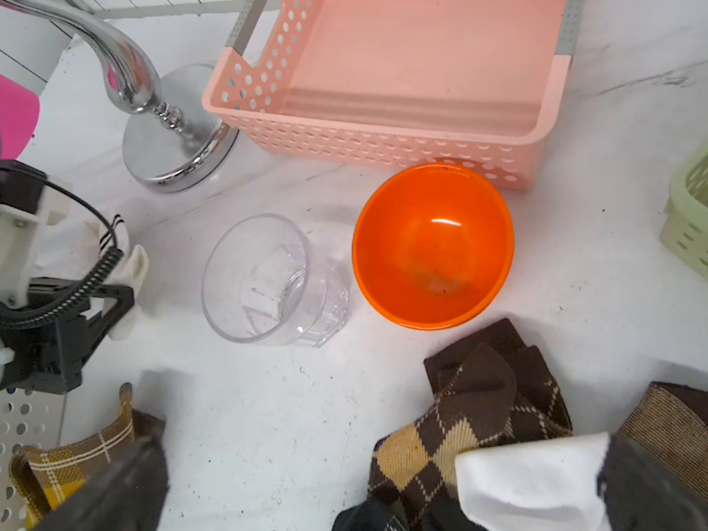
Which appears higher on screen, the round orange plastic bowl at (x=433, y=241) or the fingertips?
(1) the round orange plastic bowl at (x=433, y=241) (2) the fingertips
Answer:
1
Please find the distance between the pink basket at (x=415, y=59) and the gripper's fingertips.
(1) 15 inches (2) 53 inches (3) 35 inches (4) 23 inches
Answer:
1
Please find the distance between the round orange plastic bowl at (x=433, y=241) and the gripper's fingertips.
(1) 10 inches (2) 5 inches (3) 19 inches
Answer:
1
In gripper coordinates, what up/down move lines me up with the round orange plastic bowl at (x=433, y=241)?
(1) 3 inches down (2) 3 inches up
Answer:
1
